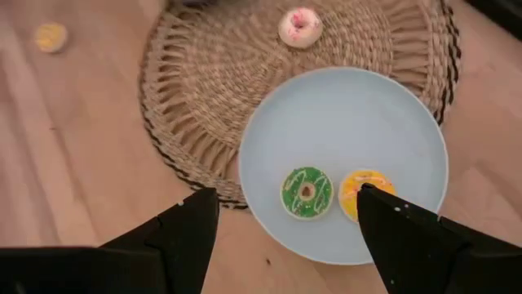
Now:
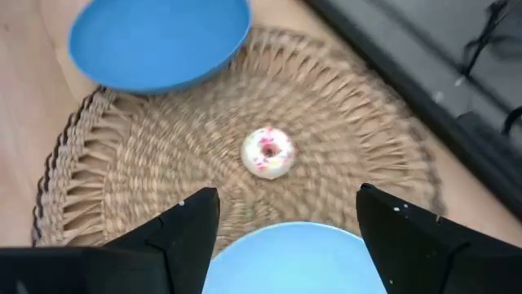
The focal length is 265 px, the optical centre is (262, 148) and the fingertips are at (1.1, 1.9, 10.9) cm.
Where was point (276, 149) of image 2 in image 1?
[305, 21]
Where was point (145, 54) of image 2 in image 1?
out of view
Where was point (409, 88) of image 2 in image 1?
out of view
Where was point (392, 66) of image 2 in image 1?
out of view
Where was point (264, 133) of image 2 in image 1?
[296, 12]
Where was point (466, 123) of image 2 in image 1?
out of view
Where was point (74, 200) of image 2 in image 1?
[163, 84]
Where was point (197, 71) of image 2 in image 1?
out of view
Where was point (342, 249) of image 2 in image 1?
[366, 89]
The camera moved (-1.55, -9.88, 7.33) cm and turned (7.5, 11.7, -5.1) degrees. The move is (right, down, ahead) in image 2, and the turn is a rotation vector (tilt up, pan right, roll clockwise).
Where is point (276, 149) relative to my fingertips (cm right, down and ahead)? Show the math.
In image 1: (305, 21)
Lens distortion: small
With the camera's turn undone = (305, 21) rotated by (-7.5, -11.7, 5.1) degrees = (259, 65)
Parallax in y = 65 - 149 = -84 px
Pixels from centre = 65 - 148 = -83 px
Depth = (focal length * move down - pixels from centre * move ahead) / parallax = (265 * (-9.88) - (-83) * 7.33) / (-84) = (-2618.2 - (-608.39)) / (-84) = -2009.81 / (-84) = 23.9 cm
Right of the camera = (x - centre x) * depth / focal length = (276 - 262) * 23.9 / 265 = 1.3 cm
Down from the camera = (y - centre y) * depth / focal length = (149 - 148) * 23.9 / 265 = 0.1 cm
Offset = (right, down, depth) - fingertips = (1.3, 0.1, 23.9) - (1.1, 1.9, 10.9) = (0.2, -1.8, 13.0) cm
Between the fingers? no
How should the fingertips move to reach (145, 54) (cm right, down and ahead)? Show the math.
In image 1: out of view, so can't triangulate
Depth ~ 29.8 cm
Right of the camera ~ -13.3 cm
Down from the camera ~ -10.7 cm
Offset = (right, down, depth) - fingertips = (-13.3, -10.7, 29.8) - (1.1, 1.9, 10.9) = (-14.4, -12.6, 18.9) cm
Between the fingers? no
